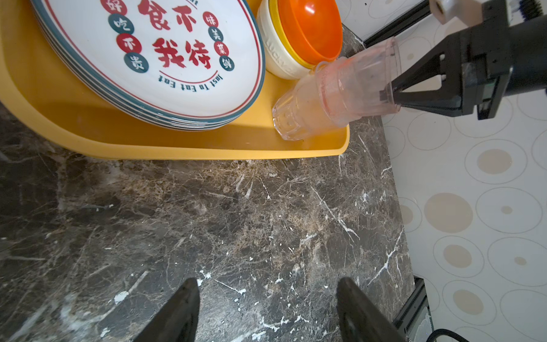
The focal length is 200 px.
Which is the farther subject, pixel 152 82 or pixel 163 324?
pixel 152 82

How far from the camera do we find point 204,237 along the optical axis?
0.710 feet

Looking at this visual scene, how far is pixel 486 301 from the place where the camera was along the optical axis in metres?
0.54

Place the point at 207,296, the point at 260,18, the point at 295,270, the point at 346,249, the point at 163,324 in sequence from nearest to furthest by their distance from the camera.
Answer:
the point at 163,324
the point at 207,296
the point at 260,18
the point at 295,270
the point at 346,249

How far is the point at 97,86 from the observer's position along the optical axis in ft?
0.48

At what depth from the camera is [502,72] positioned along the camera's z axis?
0.17 meters

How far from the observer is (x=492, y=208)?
1.732ft

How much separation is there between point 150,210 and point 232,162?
103 millimetres

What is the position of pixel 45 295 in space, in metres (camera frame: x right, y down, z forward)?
(-0.159, 0.081, 0.137)

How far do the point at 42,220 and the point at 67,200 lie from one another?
18mm

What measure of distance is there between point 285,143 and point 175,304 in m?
0.27

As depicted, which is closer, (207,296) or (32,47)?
(32,47)

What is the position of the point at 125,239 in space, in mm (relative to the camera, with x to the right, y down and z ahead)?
(-128, 56, 172)

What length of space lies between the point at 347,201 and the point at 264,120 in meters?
0.24

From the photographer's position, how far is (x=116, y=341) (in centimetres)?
15.6

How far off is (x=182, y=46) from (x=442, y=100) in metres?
0.27

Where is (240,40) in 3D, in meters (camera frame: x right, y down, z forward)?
(-0.041, -0.149, 0.252)

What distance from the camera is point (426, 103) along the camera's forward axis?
22.5cm

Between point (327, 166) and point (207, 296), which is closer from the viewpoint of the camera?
point (207, 296)

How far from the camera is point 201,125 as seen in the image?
0.19 metres

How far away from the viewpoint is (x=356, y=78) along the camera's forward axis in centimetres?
23.5

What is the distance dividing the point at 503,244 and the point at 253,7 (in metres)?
0.74

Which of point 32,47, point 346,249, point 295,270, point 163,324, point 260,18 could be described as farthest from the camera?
point 346,249
